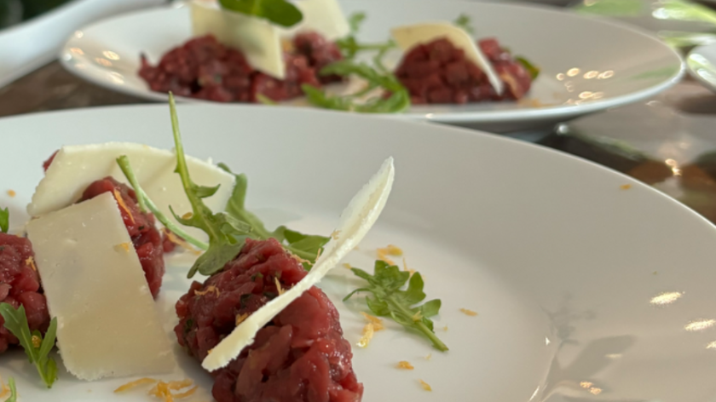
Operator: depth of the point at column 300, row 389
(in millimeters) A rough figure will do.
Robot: 388 mm
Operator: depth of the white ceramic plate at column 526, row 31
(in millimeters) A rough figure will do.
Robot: 699 mm
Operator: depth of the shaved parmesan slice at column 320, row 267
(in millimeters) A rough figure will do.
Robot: 397 mm
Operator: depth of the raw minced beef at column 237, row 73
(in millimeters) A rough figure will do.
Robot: 628 mm
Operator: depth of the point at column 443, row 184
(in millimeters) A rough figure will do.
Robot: 494 mm
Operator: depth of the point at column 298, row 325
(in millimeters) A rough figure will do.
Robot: 399 mm
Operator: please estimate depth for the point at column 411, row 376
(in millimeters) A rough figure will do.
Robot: 413 mm
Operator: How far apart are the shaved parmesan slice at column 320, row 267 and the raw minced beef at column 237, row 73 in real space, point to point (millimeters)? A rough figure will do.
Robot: 242 mm
